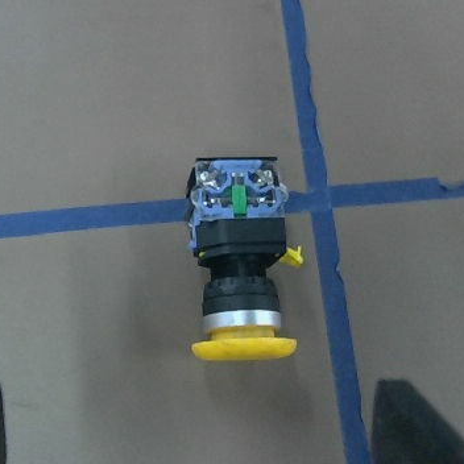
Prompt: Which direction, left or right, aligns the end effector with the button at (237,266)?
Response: Right

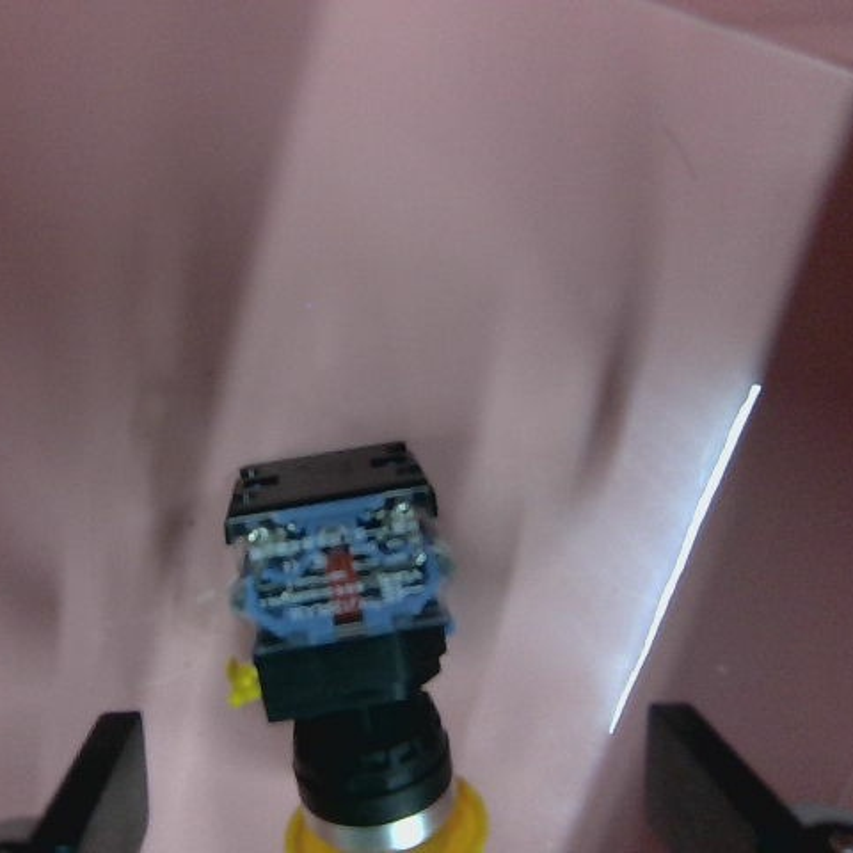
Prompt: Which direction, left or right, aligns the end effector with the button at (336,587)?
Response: Left

